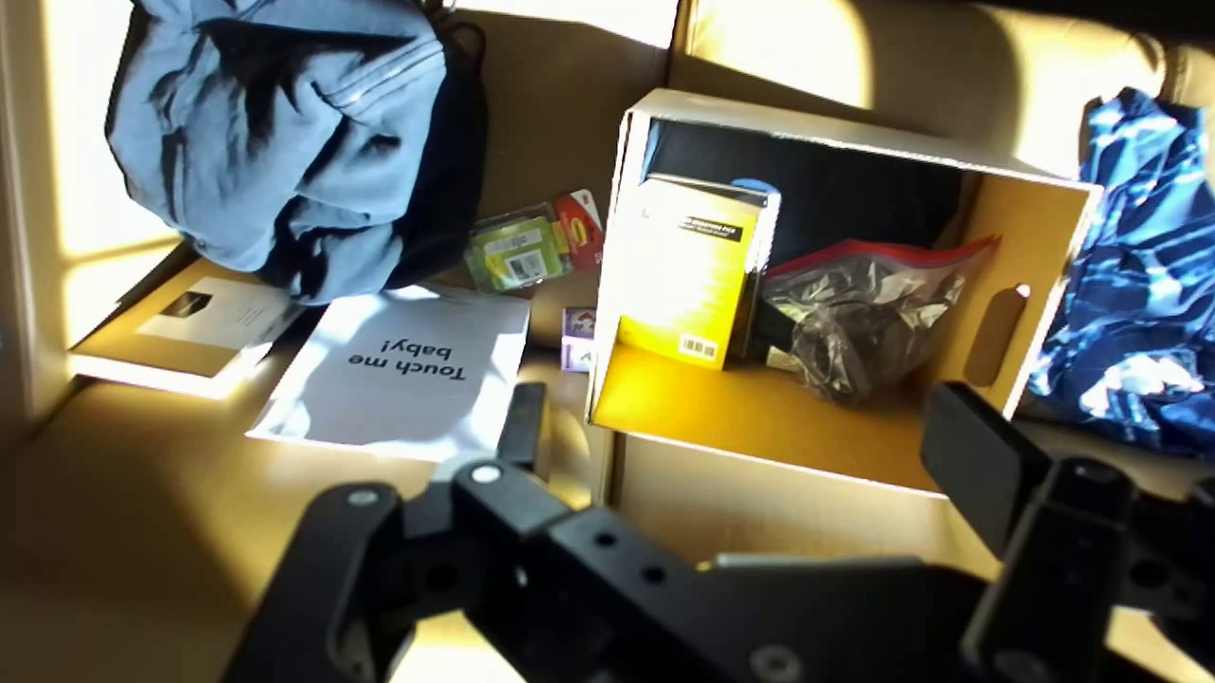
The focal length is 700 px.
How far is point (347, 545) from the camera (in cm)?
9.6
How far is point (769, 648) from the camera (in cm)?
7.2
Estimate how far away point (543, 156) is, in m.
0.849
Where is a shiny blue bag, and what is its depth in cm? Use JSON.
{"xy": [1139, 286], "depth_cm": 84.6}
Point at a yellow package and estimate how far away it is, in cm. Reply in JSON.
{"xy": [683, 276], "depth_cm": 82.1}
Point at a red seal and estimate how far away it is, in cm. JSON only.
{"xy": [864, 313], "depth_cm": 82.2}
